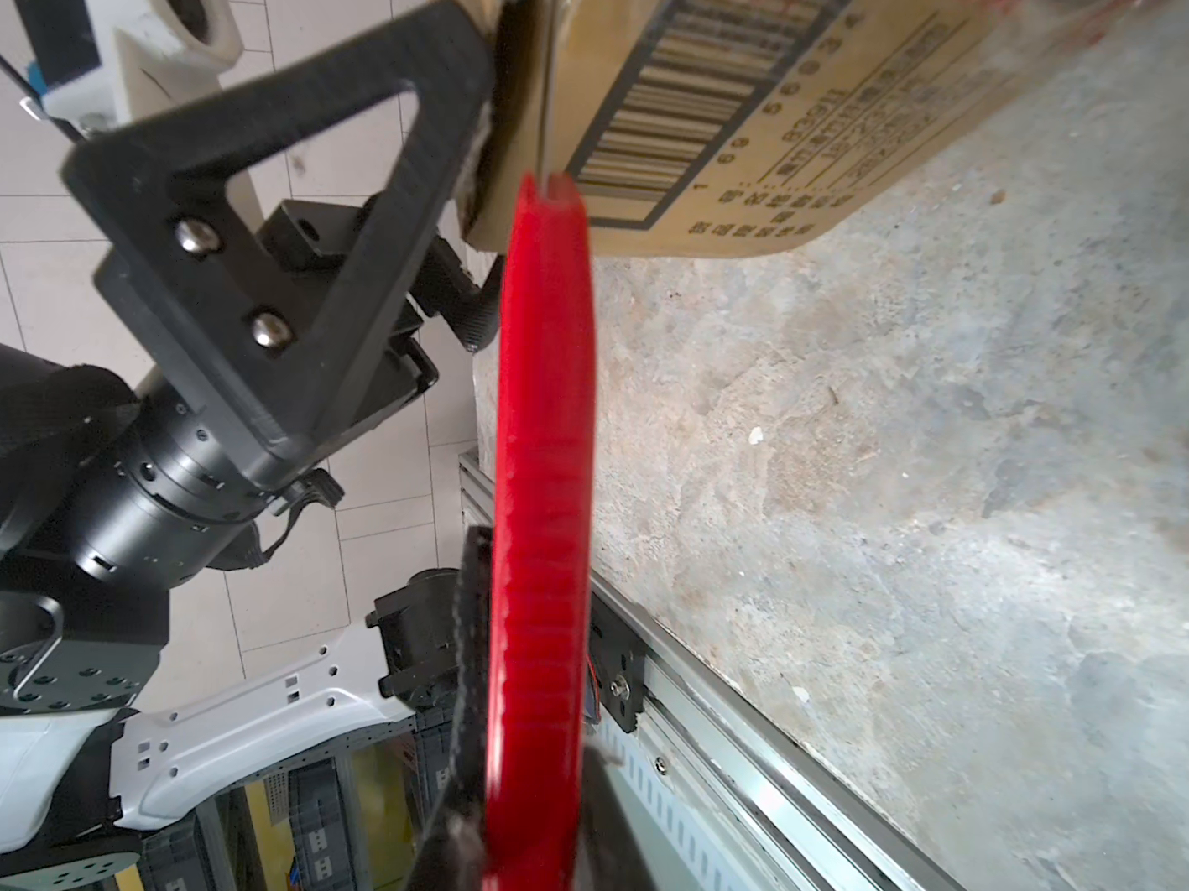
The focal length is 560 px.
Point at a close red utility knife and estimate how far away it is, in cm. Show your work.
Location: (542, 527)
Opposite edges: (492, 548), (589, 551)
Size in the image = √((589 - 492)² + (551 - 548)²) = 97 px
Actual size ≈ 1.2 cm
Depth = focal length × actual size / size in the image = 560 × 1.2 / 97 = 6.9 cm
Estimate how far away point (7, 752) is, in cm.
24.6
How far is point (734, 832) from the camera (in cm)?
30.7
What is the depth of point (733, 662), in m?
0.30
